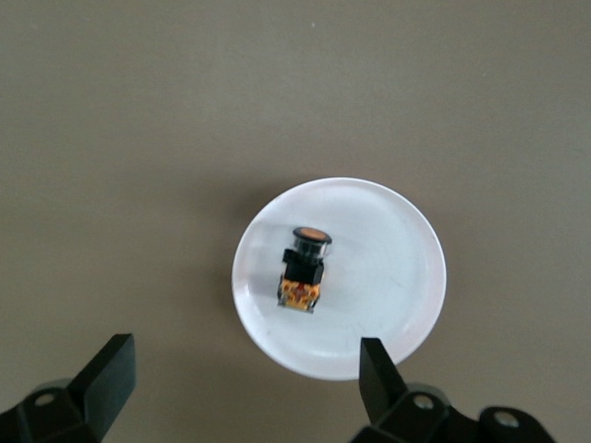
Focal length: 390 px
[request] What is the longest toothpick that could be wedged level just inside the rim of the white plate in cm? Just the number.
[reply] 18
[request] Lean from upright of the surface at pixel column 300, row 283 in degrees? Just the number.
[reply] 86
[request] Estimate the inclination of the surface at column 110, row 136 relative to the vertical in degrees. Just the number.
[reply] 90
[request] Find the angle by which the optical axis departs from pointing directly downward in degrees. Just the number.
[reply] 12
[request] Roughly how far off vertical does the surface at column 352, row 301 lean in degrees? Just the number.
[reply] 89
